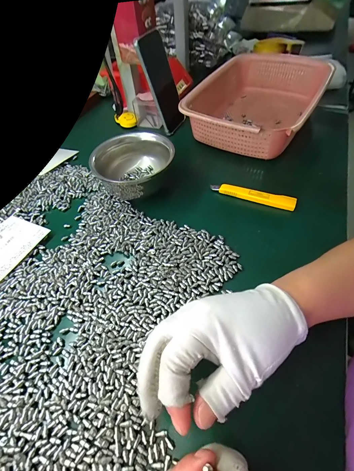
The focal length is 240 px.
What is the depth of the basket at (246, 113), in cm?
48.4
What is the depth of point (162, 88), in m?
0.46
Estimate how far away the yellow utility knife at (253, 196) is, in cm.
37.0
